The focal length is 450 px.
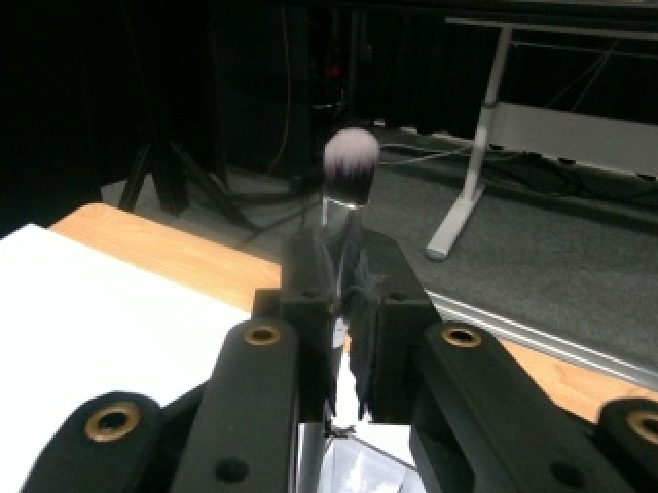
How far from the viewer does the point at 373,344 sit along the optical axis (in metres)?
0.08

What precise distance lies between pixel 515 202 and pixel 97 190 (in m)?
1.53

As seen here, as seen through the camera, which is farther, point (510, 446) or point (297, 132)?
point (297, 132)

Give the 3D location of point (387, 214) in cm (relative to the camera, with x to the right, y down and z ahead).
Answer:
(21.7, -12.1, 171.7)

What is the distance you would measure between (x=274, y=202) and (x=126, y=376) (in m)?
1.42

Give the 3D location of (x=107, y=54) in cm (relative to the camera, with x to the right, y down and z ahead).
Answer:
(-69.1, -60.2, 133.7)

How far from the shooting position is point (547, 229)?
164.9 centimetres

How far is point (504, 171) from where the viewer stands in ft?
6.41

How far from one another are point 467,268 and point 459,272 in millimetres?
34

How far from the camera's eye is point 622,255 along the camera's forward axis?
1542 mm

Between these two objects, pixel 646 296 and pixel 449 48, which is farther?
pixel 449 48

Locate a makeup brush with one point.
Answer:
(350,169)

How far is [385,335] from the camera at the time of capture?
0.08 meters

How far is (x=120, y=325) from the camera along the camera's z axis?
429 millimetres

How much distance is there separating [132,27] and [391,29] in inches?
44.07

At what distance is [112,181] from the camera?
1.50 m

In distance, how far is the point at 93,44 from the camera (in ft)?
4.18
